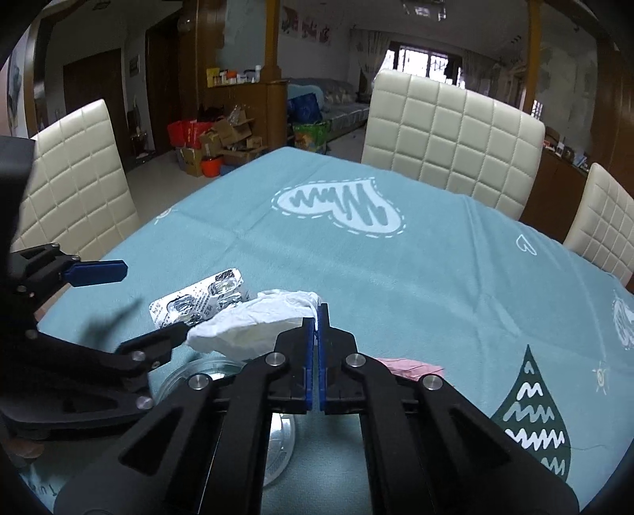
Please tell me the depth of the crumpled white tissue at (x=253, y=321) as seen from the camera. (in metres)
0.109
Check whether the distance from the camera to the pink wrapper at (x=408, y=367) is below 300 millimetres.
Yes
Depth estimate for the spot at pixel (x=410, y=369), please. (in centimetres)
12.8
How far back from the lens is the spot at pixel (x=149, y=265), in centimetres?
20.8
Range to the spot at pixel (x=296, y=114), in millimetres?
2250
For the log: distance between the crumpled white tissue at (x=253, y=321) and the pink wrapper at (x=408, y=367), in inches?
3.8
